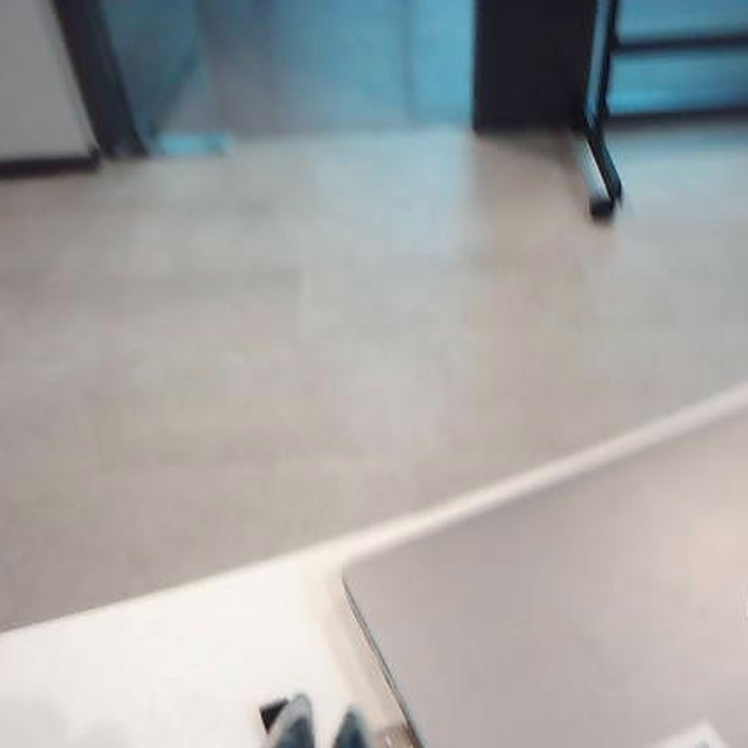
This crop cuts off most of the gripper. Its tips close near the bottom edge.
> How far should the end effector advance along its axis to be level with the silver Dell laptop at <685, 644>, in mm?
177mm
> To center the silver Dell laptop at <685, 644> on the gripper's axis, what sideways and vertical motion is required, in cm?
12.3cm right, 15.5cm down
